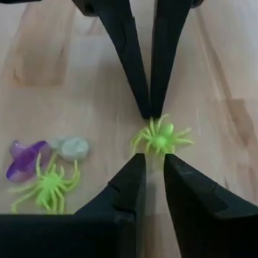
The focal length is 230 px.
what move, relative to the hand itself, reaches the yellow-green spider at (160, 137)
A rough figure will do. Use a full sentence.
To touch the yellow-green spider at (160, 137), the robot must shift its gripper 0 cm to the right, 1 cm up and 2 cm forward.

